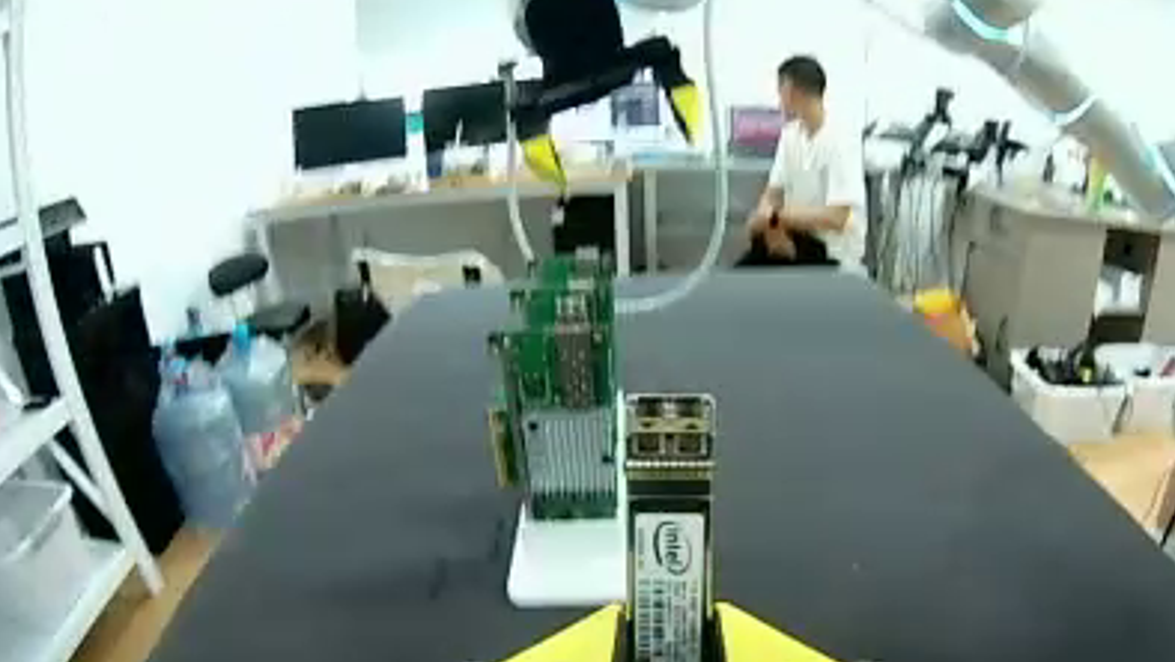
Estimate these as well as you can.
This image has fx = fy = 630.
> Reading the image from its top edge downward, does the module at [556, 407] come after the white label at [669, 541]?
No.
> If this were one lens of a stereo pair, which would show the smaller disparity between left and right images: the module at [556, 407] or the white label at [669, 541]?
The module.
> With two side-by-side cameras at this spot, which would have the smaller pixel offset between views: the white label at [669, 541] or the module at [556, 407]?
The module.
